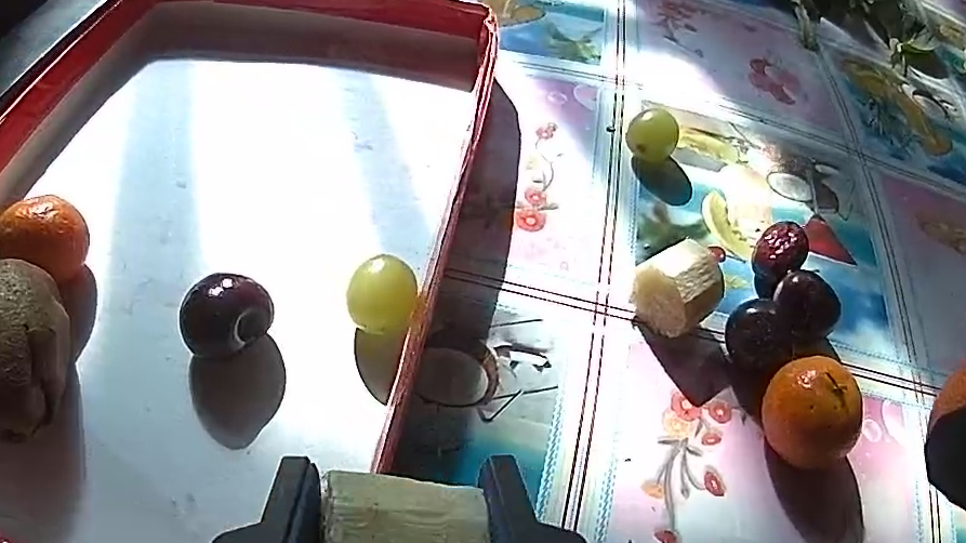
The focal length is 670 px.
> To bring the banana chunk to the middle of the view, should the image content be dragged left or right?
Left
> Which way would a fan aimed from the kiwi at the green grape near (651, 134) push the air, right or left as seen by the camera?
Right
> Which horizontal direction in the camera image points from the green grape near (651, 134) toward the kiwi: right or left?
Left
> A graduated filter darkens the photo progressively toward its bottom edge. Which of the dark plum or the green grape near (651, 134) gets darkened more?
The dark plum
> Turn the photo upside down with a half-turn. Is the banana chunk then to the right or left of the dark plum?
Left
